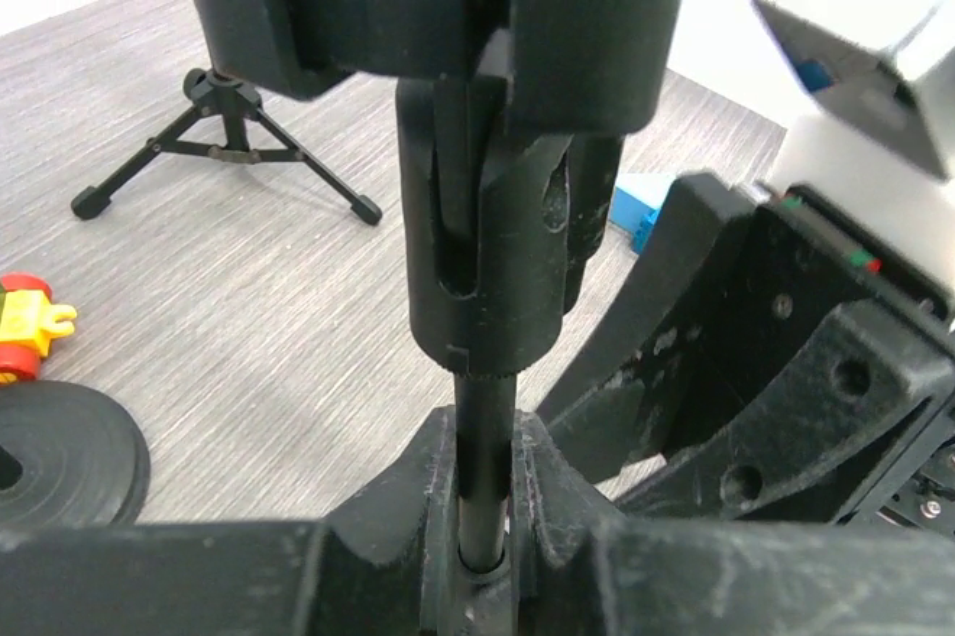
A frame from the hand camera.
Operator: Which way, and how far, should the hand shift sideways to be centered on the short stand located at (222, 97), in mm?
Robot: Left: 168 mm
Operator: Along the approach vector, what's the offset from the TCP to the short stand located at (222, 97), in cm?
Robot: Around 29.6 cm
